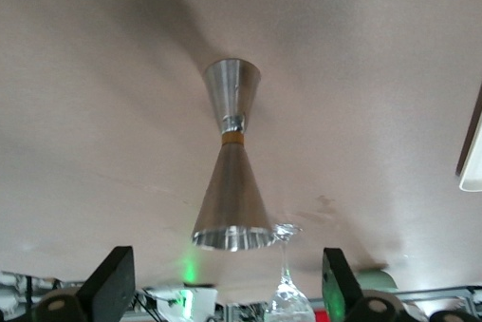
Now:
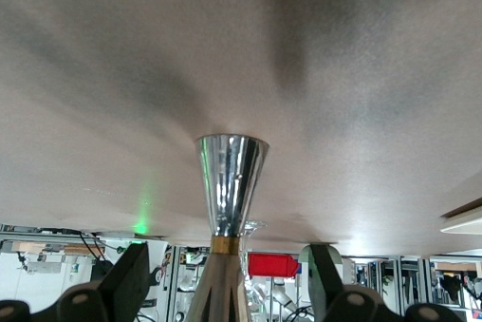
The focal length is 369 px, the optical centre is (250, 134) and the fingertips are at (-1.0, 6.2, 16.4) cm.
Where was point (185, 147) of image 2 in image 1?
[197, 88]
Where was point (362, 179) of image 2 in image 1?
[370, 116]
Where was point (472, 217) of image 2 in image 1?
[474, 160]
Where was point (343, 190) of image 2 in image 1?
[355, 138]
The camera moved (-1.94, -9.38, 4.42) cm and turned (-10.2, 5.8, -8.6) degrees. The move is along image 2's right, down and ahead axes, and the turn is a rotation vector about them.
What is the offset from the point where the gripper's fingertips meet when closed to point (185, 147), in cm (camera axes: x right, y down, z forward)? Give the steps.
In image 1: (197, 88)
Lens distortion: small
Corrected for the turn = (197, 88) rotated by (10.2, -5.8, 8.6) degrees = (168, 7)
Parallax in y = 7 − 147 = -140 px
Pixels from centre = 7 − 134 = -127 px
Depth = (focal length × move down − pixels from centre × move ahead) / parallax = (369 × (-9.38) − (-127) × 4.42) / (-140) = (-3461.22 − (-561.34)) / (-140) = -2899.88 / (-140) = 20.7 cm
Right of the camera = (x − centre x) × depth / focal length = (185 − 250) × 20.7 / 369 = -3.6 cm
Down from the camera = (y − centre y) × depth / focal length = (147 − 134) × 20.7 / 369 = 0.7 cm
From the fingertips = (right, down, depth) − fingertips = (-3.6, 0.7, 20.7) − (-1.0, 6.2, 16.4) = (-2.6, -5.5, 4.3) cm
Would the fingertips close on that exact spot? no
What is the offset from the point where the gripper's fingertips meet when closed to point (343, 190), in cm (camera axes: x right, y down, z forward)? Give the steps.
In image 1: (355, 138)
Lens distortion: small
Corrected for the turn = (355, 138) rotated by (10.2, -5.8, 8.6) degrees = (320, 85)
Parallax in y = 85 − 190 = -105 px
Pixels from centre = 85 − 134 = -49 px
Depth = (focal length × move down − pixels from centre × move ahead) / parallax = (369 × (-9.38) − (-49) × 4.42) / (-105) = (-3461.22 − (-216.58)) / (-105) = -3244.64 / (-105) = 30.9 cm
Right of the camera = (x − centre x) × depth / focal length = (343 − 250) × 30.9 / 369 = 7.8 cm
Down from the camera = (y − centre y) × depth / focal length = (190 − 134) × 30.9 / 369 = 4.7 cm
From the fingertips = (right, down, depth) − fingertips = (7.8, 4.7, 30.9) − (-1.0, 6.2, 16.4) = (8.8, -1.5, 14.5) cm
Would the fingertips close on that exact spot? no
